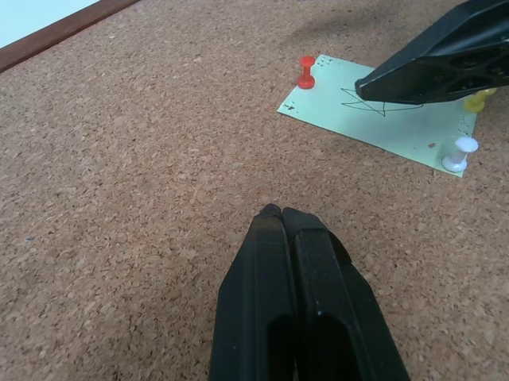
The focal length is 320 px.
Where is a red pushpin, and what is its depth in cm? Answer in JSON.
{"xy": [306, 81], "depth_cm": 14.6}
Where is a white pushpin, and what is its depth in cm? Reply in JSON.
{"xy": [455, 163], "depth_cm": 11.5}
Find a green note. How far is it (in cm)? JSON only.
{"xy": [421, 132], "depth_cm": 12.9}
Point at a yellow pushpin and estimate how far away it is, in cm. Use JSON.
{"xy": [474, 103], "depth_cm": 13.4}
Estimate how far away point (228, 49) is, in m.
0.166
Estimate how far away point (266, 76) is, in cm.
15.3
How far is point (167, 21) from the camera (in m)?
0.185
